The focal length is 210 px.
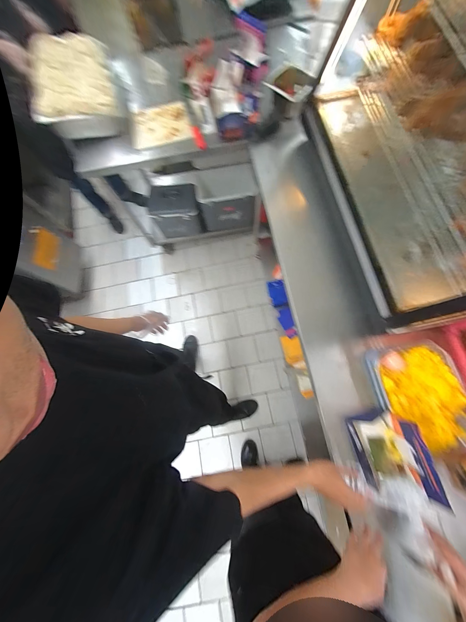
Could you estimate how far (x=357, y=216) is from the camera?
0.637m

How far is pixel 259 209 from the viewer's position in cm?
148.5

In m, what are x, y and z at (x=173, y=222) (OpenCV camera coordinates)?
(-0.416, -0.614, 1.487)

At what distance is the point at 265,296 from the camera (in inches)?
65.23

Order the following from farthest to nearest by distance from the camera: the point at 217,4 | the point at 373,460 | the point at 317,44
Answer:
the point at 217,4 > the point at 317,44 > the point at 373,460

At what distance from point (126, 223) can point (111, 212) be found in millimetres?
149

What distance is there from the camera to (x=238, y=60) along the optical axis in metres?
1.061

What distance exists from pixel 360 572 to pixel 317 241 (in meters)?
1.033

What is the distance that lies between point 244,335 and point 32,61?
5.809 feet

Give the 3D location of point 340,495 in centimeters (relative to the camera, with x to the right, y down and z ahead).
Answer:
(24.4, 41.7, 48.2)

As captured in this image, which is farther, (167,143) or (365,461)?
(167,143)

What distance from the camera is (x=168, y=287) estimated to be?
1.754 m

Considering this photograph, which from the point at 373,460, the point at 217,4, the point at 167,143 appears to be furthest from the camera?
the point at 217,4

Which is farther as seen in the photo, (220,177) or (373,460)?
(220,177)

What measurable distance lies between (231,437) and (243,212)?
1.547m

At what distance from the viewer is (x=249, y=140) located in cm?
98.0

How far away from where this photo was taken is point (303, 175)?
970mm

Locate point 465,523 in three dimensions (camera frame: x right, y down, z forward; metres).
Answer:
(0.645, 0.591, 0.592)

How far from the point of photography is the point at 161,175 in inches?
75.81

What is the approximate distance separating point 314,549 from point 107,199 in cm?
243.7

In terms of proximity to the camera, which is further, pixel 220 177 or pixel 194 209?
pixel 220 177

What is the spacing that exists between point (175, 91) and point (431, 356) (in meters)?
1.648

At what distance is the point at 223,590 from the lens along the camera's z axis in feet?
3.956
